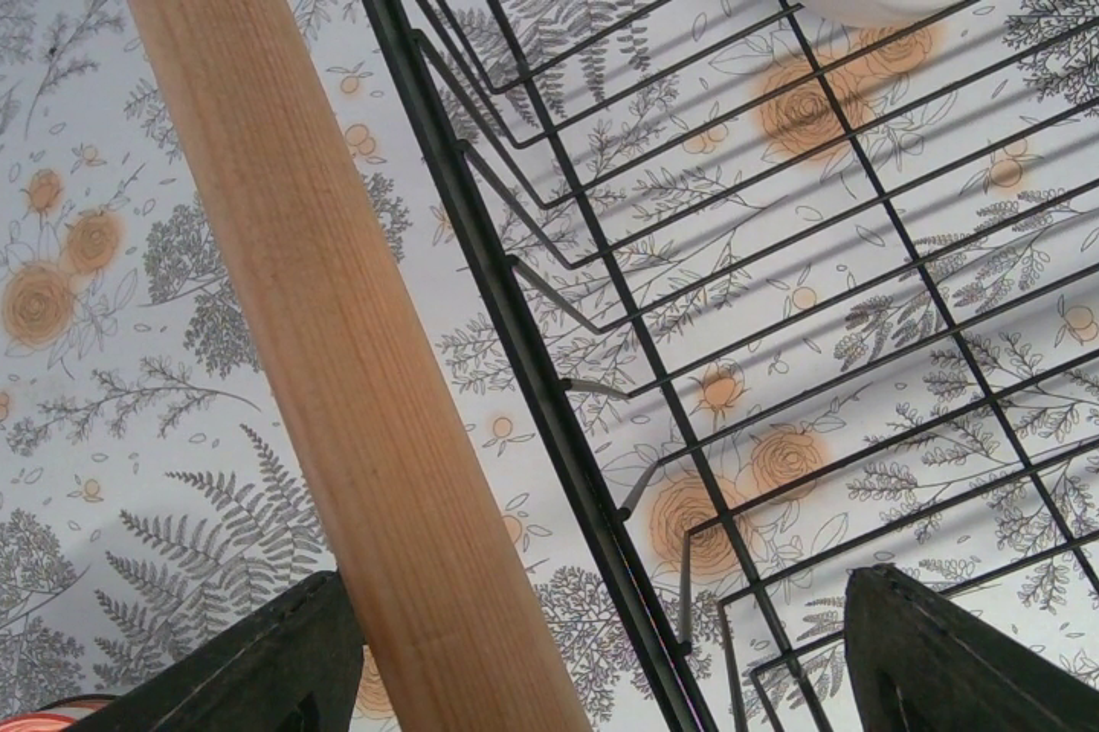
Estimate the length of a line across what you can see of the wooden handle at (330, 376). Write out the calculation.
True span ≈ 2.0 cm
Opposite edges: (277, 399), (426, 337)
Span in the image = √((426 - 277)² + (399 - 337)²) = 161 px
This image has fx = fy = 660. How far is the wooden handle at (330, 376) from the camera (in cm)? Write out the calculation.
Distance from the camera = focal length · true span / span in the image = 660 · 2.0 / 161 = 8.2 cm
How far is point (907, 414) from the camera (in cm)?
25.0
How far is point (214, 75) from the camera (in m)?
0.089
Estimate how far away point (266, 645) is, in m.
0.070
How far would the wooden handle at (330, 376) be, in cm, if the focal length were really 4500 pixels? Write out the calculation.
Distance from the camera = focal length · true span / span in the image = 4500 · 2.0 / 161 = 55.9 cm
